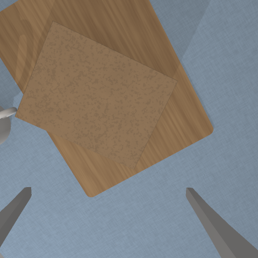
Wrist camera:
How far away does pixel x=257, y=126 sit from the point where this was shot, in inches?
Around 19.7 in.

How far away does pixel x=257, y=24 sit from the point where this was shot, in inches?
Around 18.4 in.

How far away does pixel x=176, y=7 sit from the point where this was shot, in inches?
Around 17.9 in.

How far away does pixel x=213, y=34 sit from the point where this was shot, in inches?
Around 18.3 in.

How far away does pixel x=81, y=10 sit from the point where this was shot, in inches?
Around 17.5 in.

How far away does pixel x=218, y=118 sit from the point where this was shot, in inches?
Around 19.5 in.

